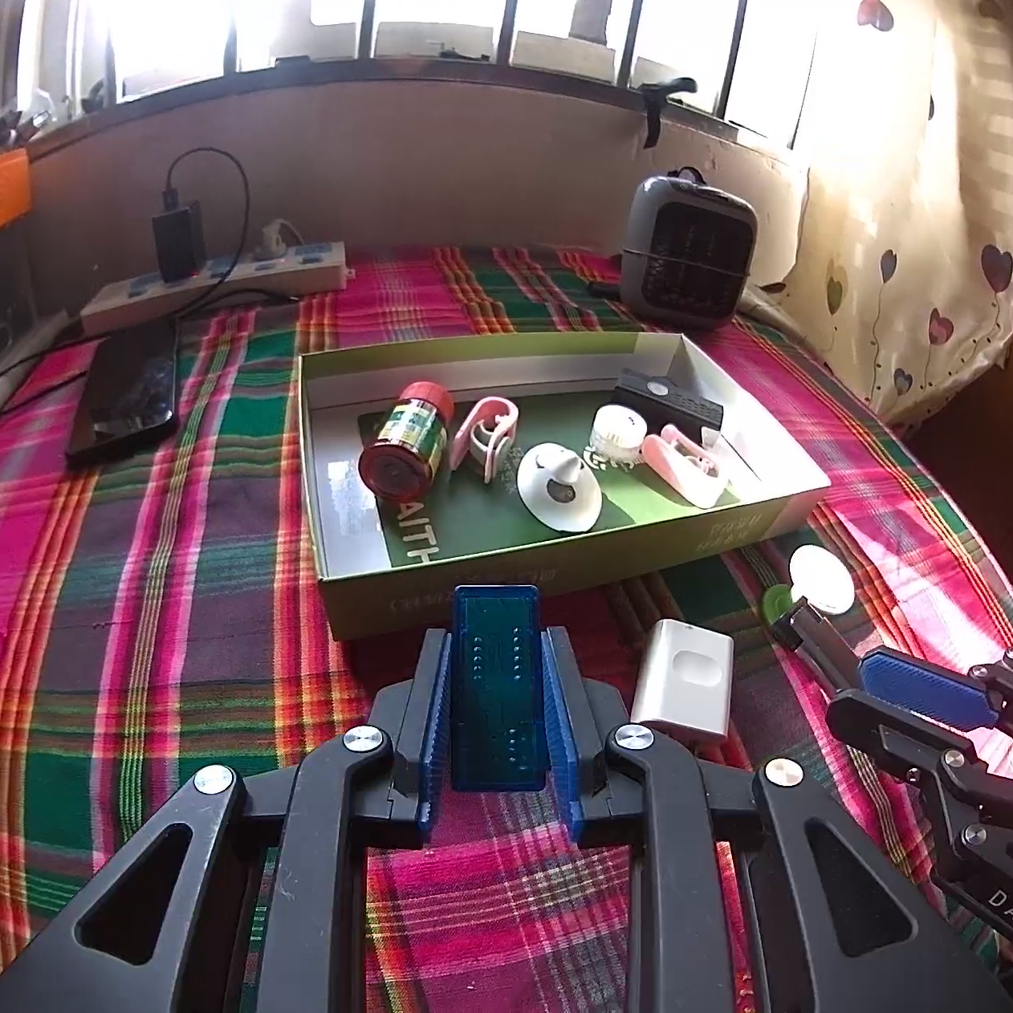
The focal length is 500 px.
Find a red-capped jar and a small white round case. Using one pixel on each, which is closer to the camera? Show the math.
Red-capped jar: at (409, 448), depth ≈ 19.0 cm
Small white round case: at (618, 429), depth ≈ 23.6 cm
Depths: 19.0 < 23.6
Closer: red-capped jar
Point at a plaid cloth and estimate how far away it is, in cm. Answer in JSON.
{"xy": [92, 612], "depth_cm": 15.4}
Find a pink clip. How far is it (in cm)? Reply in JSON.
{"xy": [486, 436], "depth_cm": 22.9}
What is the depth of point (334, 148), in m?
0.369
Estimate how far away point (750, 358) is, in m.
0.380
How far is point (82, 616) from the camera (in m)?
0.151
